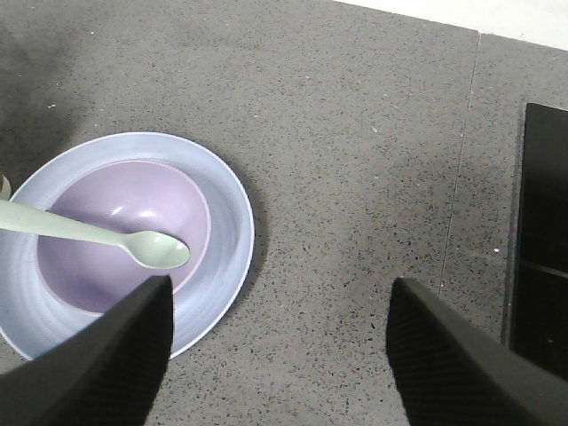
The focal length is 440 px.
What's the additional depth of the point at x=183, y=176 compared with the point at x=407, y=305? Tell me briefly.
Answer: 10.4 inches.
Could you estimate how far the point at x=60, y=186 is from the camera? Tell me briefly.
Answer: Depth: 16.4 inches.
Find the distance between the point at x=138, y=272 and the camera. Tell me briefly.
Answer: Maybe 14.9 inches.
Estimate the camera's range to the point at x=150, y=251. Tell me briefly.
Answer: 14.7 inches or so.
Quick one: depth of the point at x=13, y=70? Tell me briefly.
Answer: Maybe 20.4 inches.
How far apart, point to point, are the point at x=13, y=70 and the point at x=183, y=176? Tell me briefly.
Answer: It comes to 12.0 inches.
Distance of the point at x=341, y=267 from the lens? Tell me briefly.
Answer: 15.4 inches.
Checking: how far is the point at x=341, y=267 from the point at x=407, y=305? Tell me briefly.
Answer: Approximately 11.4 inches.
